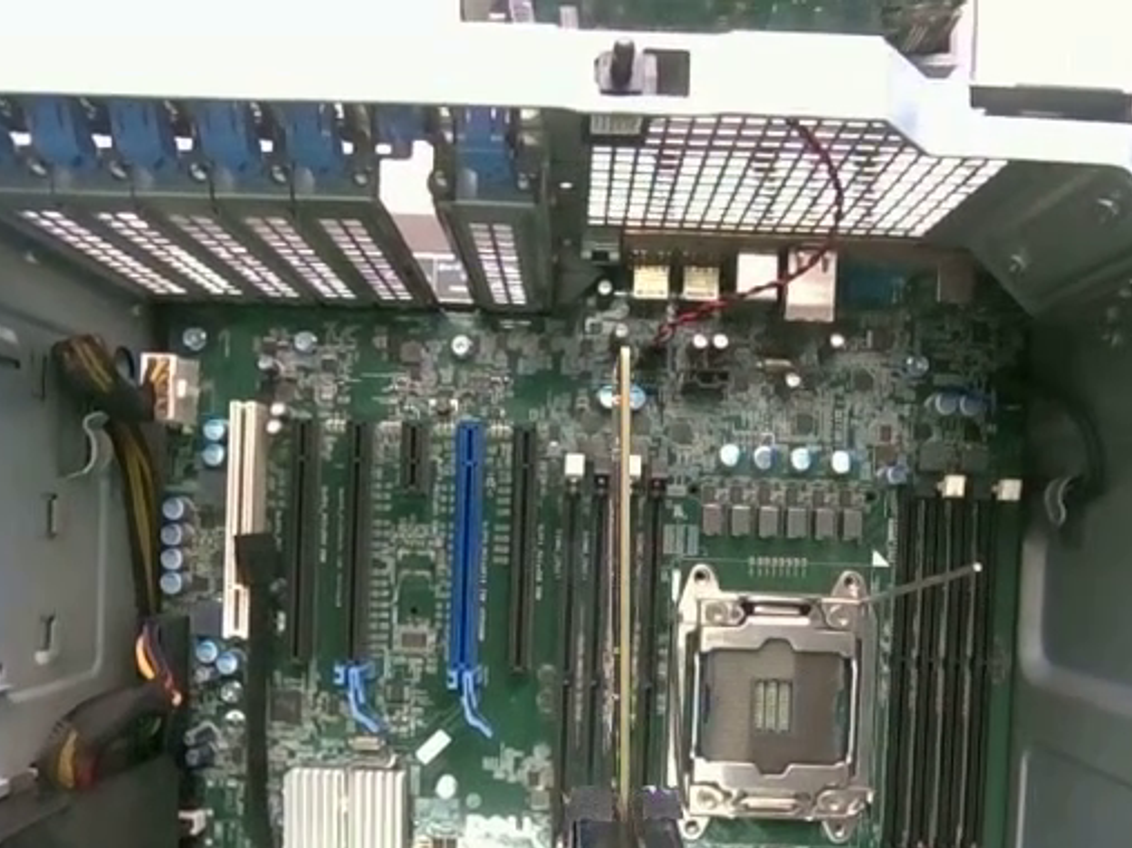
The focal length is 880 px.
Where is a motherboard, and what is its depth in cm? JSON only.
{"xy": [822, 469], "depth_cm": 32.8}
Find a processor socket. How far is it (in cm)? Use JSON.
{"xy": [771, 690], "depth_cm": 32.8}
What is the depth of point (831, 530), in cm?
32.3
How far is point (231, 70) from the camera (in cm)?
17.7
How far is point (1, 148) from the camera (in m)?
0.213
